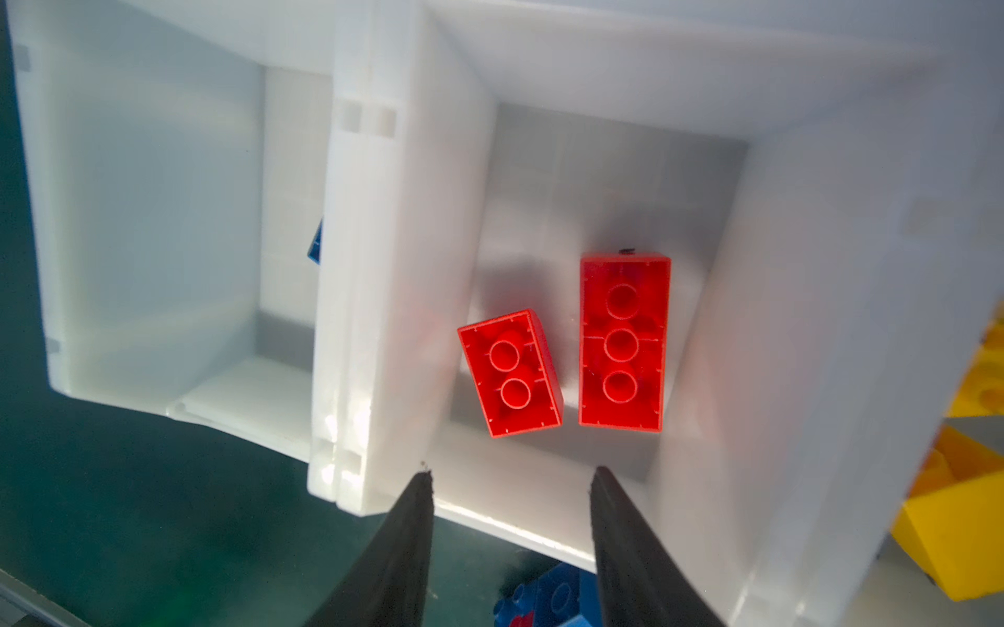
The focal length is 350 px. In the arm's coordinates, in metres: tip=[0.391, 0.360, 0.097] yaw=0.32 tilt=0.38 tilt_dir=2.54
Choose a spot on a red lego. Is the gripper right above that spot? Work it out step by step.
Red lego: at (503, 343)
Where the gripper would land: (529, 402)
Gap right in the picture ≈ -0.011 m
Gap up in the picture ≈ 0.024 m
Picture right, in the arm's axes = (cos(yaw), sin(yaw)) = (cos(0.32), sin(0.32)) = (0.949, 0.315)
Picture up, in the arm's axes = (-sin(yaw), cos(yaw)) = (-0.315, 0.949)
Move = gap right × picture right + gap up × picture up = -0.011 × (0.949, 0.315) + 0.024 × (-0.315, 0.949) = (-0.018, 0.019) m
Goal = tip + move = (0.391, 0.360) + (-0.018, 0.019) = (0.373, 0.379) m
Distance to move = √((-0.018)² + 0.019²) = 0.026 m
Lined up (within 0.02 m)? 0.026 ≥ 0.02, so no
